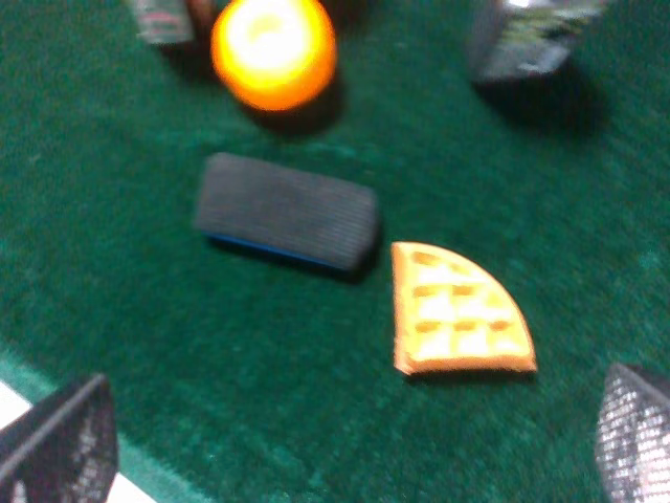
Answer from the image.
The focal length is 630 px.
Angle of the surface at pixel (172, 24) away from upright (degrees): 2
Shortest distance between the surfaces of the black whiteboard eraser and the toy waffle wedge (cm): 1
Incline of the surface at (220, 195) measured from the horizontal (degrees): 6
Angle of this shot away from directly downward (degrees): 10
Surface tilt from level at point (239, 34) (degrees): 9
